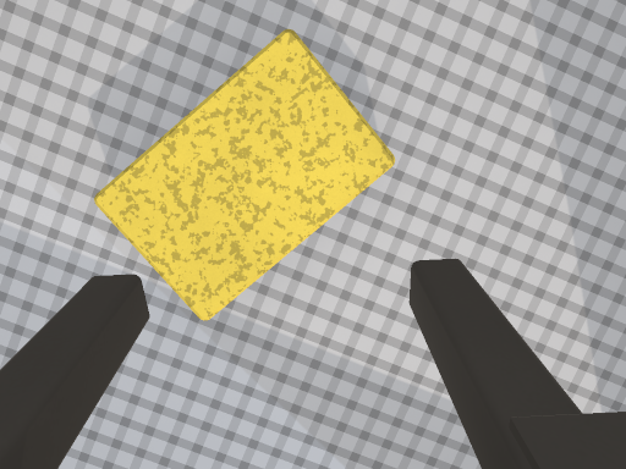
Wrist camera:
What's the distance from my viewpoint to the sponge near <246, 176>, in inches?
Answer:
6.9 in.
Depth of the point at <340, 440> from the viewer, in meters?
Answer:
0.216 m.
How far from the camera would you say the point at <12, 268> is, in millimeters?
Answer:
202 mm.
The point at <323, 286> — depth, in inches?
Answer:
8.2 in.
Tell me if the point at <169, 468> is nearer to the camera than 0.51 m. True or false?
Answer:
True.
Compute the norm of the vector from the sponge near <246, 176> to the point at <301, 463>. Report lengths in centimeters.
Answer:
15.5 cm.
